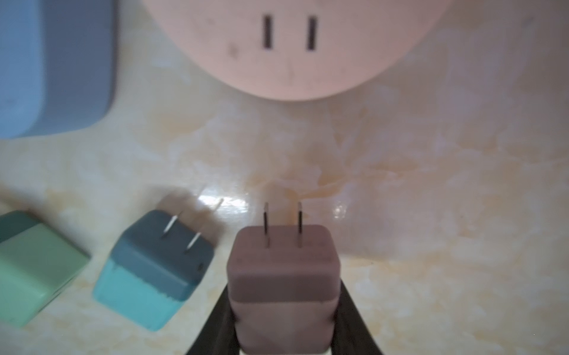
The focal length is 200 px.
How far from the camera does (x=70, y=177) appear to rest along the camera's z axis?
106mm

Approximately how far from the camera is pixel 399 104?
0.09m

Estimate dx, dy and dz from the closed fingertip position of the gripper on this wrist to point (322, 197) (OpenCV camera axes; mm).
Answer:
(22, -41, 11)

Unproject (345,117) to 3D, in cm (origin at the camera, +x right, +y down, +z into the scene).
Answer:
(2.9, -2.7, 9.2)

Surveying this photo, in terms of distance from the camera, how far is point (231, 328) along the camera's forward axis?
7.6 centimetres

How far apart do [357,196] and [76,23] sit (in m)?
0.13

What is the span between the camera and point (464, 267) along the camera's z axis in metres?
0.12

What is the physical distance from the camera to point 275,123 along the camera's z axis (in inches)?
3.69

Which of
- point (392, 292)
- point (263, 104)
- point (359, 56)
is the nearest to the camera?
point (359, 56)

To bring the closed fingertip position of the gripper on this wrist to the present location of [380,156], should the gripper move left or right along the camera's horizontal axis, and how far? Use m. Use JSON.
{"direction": "right", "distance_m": 0.048}

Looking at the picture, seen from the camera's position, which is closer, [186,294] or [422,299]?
[186,294]

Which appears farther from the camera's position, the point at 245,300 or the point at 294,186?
the point at 294,186

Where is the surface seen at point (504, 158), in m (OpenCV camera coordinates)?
(0.107, -0.009, 0.095)

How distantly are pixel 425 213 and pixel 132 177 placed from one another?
0.16 meters

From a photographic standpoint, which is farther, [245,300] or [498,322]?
[498,322]

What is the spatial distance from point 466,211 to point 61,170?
0.21 metres

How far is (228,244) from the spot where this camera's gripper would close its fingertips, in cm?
4.0

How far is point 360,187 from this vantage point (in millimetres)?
102

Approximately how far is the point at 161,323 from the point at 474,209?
0.566 ft

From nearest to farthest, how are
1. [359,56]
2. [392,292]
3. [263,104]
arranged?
[359,56] → [263,104] → [392,292]

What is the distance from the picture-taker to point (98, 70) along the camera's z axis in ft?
0.25

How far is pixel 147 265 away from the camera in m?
0.09

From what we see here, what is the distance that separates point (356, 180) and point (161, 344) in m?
0.18

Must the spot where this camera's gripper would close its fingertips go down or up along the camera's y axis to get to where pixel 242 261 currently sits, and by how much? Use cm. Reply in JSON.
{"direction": "up", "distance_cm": 2.3}

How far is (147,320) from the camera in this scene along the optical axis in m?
0.10

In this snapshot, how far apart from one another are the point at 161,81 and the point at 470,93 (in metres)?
0.14

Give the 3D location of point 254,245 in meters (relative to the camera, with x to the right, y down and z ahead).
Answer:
(-0.011, 0.024, 0.077)
